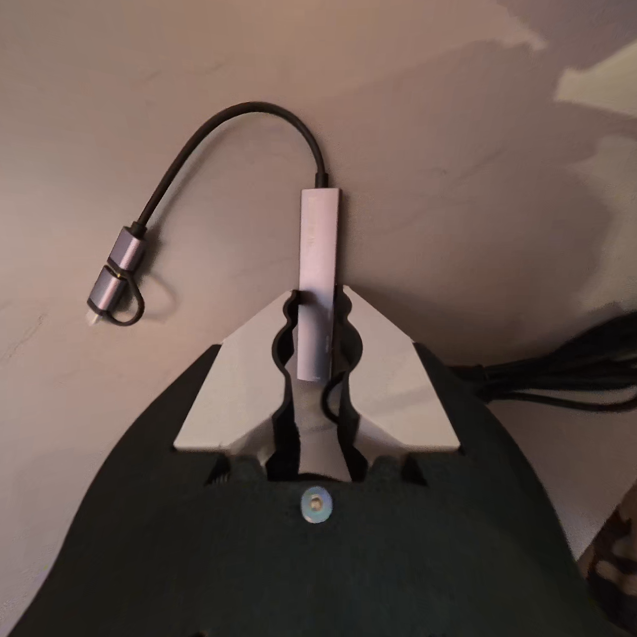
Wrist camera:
Determine whether the table at pixel <448, 172> is located at a distance greater than 10 cm from the camera.
A: No
B: Yes
B: Yes
Determine whether point <172, 412> is located at a distance greater than 20 cm from the camera.
A: Yes
B: No
B: No
Determine whether point <344, 36> is located at a distance greater than 5 cm from the camera.
A: Yes
B: No
A: Yes
Determine whether point <560, 138> is located at a distance greater than 34 cm from the camera.
A: Yes
B: No
B: No
Determine whether point <596, 486> is located at a distance greater than 7.1 cm from the camera.
A: Yes
B: No
A: Yes
Determine whether point <10, 282> is located at a distance greater than 9 cm from the camera.
A: Yes
B: No
A: Yes
Give me the range from the camera to point <179, 134>.
A: 10.0 cm
B: 7.1 cm
C: 5.0 cm
D: 14.1 cm
D: 14.1 cm
Check whether the distance from the camera to point <23, 340> exceeds 10 cm.
A: Yes
B: No
A: Yes
